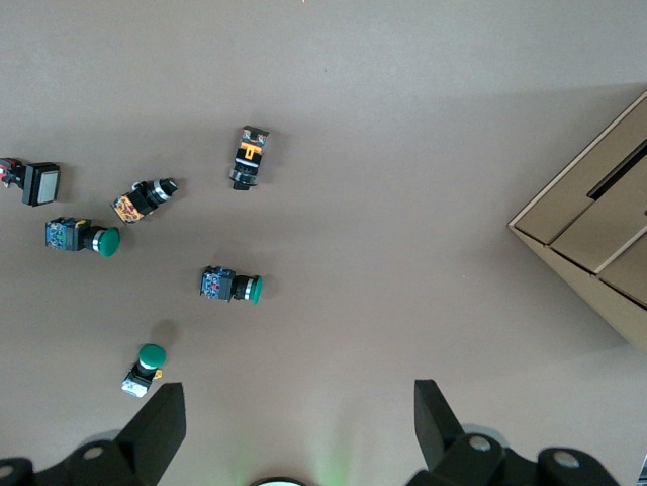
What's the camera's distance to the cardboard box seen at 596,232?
~404 mm
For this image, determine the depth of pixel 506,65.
~465 mm
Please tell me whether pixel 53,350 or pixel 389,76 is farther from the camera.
pixel 53,350
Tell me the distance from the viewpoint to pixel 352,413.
~641 mm
